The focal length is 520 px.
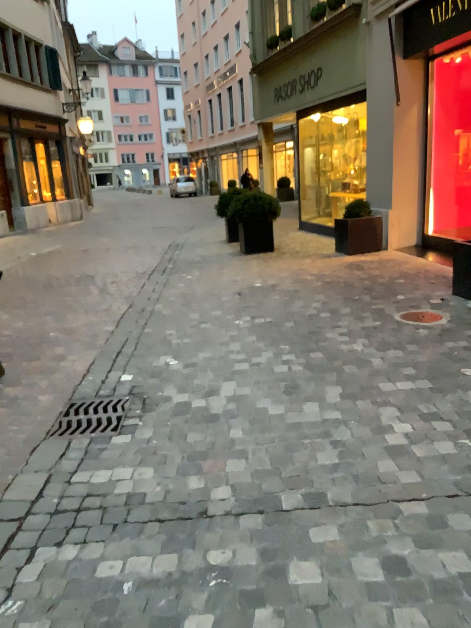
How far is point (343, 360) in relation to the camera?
11.5ft

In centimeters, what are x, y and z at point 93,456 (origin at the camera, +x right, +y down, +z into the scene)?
(-69, 73, 254)

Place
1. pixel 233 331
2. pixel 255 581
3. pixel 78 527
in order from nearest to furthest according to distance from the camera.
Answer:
pixel 255 581, pixel 78 527, pixel 233 331

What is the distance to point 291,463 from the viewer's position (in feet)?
7.67

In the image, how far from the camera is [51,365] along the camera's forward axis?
3783 mm

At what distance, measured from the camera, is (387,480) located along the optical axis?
215cm

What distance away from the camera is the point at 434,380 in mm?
3057

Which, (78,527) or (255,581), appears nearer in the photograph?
(255,581)

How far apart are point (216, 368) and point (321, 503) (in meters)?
1.62

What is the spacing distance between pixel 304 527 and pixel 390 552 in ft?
1.01

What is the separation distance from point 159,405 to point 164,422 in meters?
0.23

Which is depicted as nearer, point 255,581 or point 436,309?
point 255,581

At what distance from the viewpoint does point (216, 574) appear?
1.72 metres

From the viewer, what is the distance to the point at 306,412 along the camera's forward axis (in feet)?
9.23

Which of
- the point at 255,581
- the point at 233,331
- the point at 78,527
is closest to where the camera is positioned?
the point at 255,581

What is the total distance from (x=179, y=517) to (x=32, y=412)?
4.70 ft

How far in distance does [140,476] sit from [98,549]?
0.47 meters

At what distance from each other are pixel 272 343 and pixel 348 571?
7.72 feet

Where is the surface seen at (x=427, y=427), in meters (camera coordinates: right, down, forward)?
(0.94, 0.58, 2.54)

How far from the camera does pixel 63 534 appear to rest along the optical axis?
1977 millimetres

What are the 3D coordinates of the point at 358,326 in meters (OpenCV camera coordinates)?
(1.00, 0.16, 4.21)

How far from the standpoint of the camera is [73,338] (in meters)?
4.35
